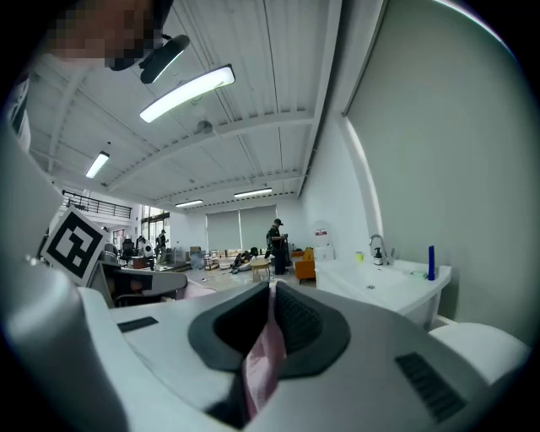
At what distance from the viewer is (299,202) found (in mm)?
5204

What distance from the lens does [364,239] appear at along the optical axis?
1141 millimetres

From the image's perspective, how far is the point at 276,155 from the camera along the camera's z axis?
2.750 metres

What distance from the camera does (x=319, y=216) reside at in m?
2.874

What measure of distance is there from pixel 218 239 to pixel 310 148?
4.737m

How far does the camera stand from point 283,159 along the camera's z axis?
2.911 meters

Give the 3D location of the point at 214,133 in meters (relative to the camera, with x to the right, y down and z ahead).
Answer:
(-0.849, -1.281, 1.596)

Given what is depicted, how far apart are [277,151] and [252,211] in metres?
3.094

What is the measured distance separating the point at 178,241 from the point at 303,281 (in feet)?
17.820

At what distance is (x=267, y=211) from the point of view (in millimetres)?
5285

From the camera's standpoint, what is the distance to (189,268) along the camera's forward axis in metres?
4.890

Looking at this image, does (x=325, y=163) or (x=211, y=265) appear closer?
(x=325, y=163)

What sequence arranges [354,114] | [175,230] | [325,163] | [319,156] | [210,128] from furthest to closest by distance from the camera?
1. [175,230]
2. [319,156]
3. [325,163]
4. [210,128]
5. [354,114]

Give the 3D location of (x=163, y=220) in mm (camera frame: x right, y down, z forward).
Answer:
(-4829, 47, 4672)

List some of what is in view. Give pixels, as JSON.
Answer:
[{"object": "cloth", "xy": [263, 359]}]

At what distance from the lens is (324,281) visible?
1.094 metres

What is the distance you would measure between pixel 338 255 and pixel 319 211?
1.180 m

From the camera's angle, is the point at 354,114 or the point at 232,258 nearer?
the point at 354,114
